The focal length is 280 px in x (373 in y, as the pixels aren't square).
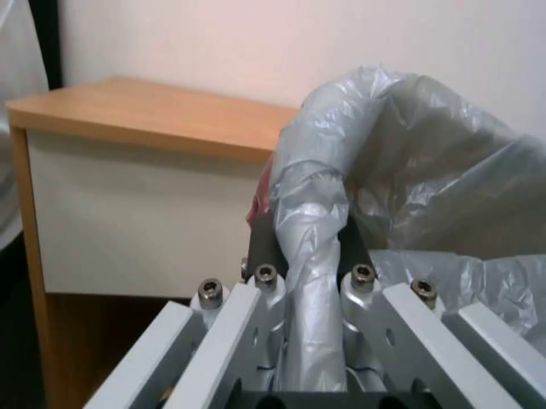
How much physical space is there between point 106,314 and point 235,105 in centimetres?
37.9

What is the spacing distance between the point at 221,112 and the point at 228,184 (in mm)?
157

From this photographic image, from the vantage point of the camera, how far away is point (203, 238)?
32.3 cm

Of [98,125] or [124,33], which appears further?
[124,33]

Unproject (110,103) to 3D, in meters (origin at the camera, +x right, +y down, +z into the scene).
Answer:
(-0.202, -0.096, 0.345)

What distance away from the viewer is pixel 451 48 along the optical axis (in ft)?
2.161

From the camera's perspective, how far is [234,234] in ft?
1.079

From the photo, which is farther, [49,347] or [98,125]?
[49,347]

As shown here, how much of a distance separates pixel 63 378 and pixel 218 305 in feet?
1.363

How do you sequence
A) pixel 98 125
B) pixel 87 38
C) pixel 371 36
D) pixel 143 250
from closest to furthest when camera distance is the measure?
pixel 98 125, pixel 143 250, pixel 87 38, pixel 371 36

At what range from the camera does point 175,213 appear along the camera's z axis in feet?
1.009

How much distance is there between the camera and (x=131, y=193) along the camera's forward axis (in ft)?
0.957

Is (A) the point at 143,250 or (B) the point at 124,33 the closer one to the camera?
(A) the point at 143,250

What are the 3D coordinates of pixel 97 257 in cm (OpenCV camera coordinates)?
(-19.4, 4.3, 30.7)

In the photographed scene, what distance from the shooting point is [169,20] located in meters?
0.542

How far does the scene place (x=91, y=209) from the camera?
0.290 m

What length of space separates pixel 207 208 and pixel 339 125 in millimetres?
223

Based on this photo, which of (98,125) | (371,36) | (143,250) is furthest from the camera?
(371,36)

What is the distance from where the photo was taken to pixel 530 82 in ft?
2.353

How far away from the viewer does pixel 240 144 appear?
0.944 ft

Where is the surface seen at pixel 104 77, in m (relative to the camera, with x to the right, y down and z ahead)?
(-0.333, -0.191, 0.550)

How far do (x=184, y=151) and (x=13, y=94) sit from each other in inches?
10.86

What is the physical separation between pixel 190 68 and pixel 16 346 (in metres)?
0.513
